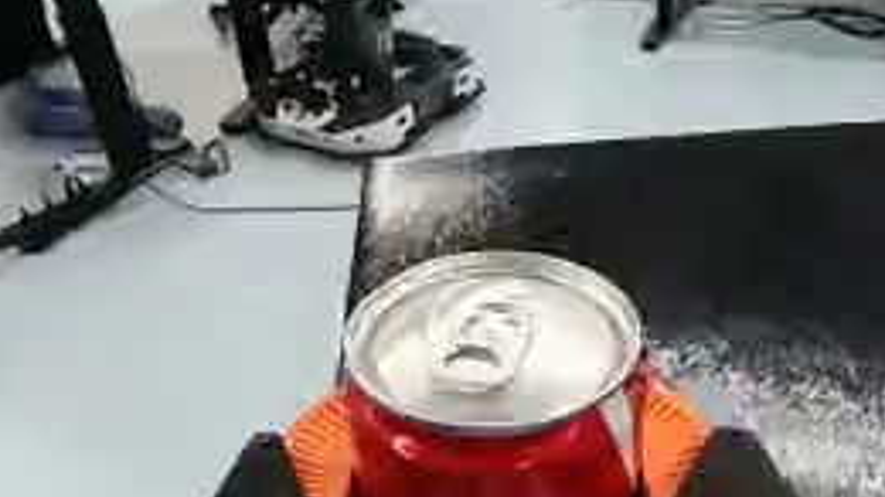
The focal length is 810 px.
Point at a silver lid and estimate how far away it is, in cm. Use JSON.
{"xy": [502, 342], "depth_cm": 14.6}
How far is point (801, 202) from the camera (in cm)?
48.2
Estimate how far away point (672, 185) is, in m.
0.505
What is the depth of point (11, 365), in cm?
162.4
